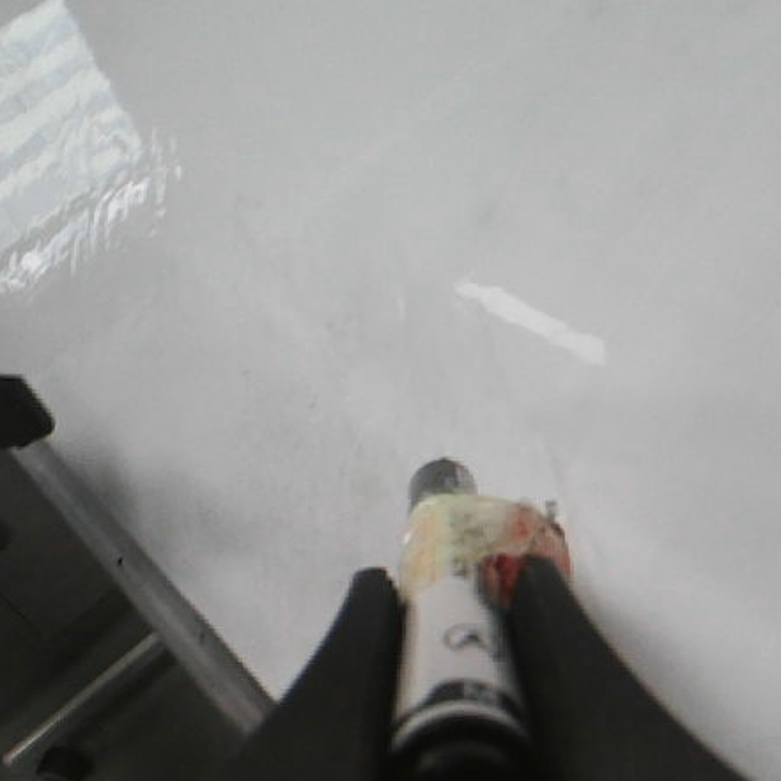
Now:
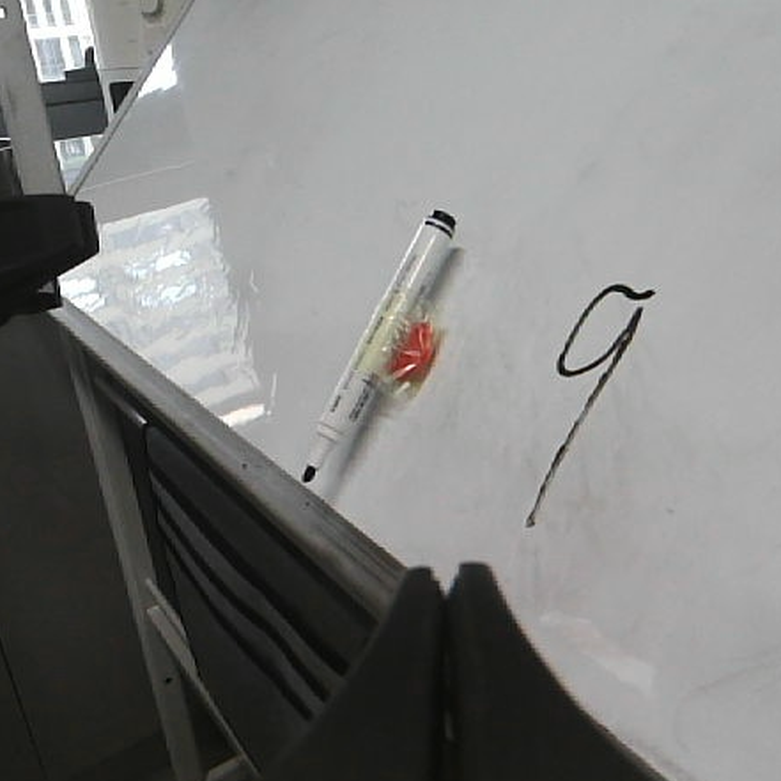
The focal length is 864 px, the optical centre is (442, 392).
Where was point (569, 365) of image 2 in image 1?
hidden
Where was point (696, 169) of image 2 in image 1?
[640, 250]
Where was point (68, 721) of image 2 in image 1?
[47, 591]
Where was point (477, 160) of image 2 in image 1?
[330, 151]
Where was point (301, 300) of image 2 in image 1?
[144, 325]
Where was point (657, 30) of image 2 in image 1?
out of view
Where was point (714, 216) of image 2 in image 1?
[671, 343]
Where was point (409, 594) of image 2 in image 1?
on the gripper
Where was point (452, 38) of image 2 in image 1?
out of view
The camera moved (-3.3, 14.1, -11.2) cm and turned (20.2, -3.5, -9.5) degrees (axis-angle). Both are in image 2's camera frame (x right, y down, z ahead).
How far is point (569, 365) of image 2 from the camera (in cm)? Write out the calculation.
In image 1: hidden, so can't triangulate
Depth by eye ≈ 33.8 cm
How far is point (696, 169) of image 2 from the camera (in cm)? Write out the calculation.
In image 1: (640, 250)
Lens distortion: small
With the camera's turn undone = (640, 250) rotated by (-20.2, 3.5, 9.5) degrees = (695, 597)
Shift in y = 597 - 169 = 428 px
Pixels from centre = 597 - 392 = 205 px
Depth = (focal length × move down - pixels from centre × move ahead) / shift = (864 × 14.1 - 205 × (-11.2)) / 428 = (12182.4 - (-2296)) / 428 = 14478.4 / 428 = 33.8 cm
